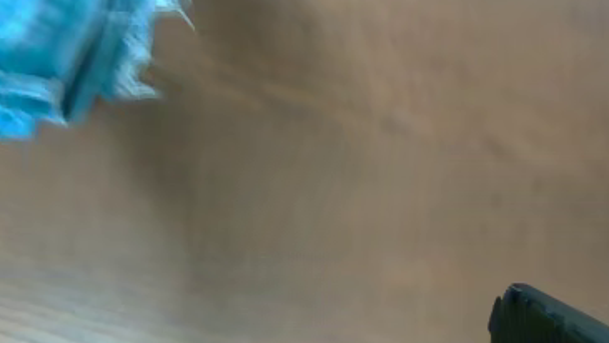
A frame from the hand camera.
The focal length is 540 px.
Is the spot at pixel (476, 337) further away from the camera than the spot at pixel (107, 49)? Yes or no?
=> Yes
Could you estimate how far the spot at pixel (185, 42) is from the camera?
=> 15.0 inches
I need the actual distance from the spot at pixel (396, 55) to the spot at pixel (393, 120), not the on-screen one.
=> 2.1 inches
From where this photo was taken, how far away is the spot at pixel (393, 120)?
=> 16.3 inches
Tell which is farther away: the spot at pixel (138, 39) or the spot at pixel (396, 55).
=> The spot at pixel (396, 55)
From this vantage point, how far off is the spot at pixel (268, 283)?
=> 14.4 inches
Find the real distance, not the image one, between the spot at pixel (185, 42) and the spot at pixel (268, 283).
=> 7.1 inches
